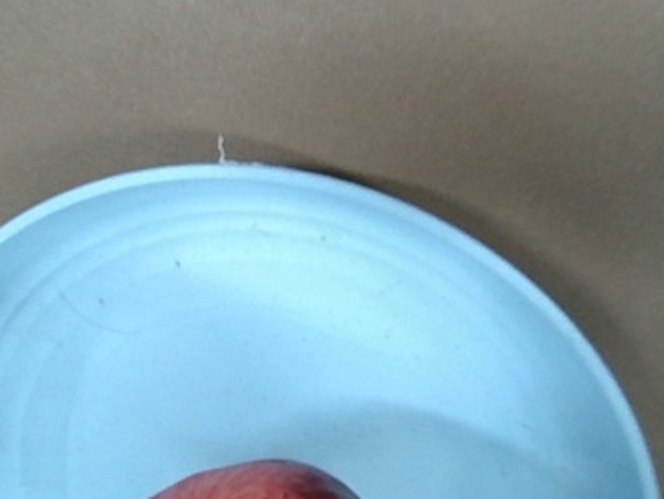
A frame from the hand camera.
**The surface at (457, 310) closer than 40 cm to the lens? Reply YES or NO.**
YES

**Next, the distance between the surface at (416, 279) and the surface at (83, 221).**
Approx. 7.7 cm

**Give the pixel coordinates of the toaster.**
Not in frame

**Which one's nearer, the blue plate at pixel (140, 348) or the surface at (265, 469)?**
The surface at (265, 469)

